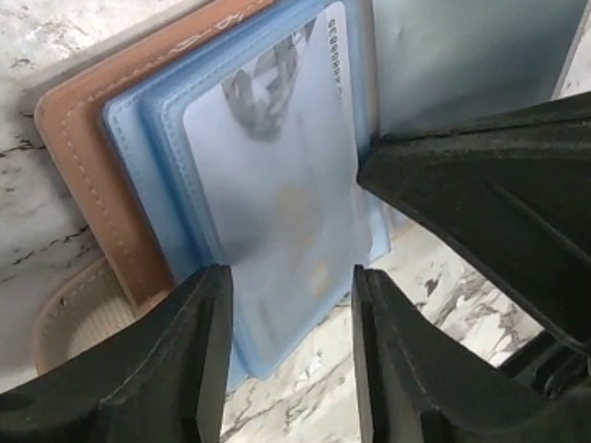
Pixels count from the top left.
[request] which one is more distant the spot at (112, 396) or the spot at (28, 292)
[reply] the spot at (28, 292)
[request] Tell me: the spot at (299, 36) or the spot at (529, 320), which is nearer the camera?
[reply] the spot at (299, 36)
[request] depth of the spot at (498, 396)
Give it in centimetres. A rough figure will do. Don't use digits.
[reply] eight centimetres
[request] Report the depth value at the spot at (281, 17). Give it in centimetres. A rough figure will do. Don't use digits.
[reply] fourteen centimetres
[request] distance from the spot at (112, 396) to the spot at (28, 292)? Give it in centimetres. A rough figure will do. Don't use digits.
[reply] seven centimetres
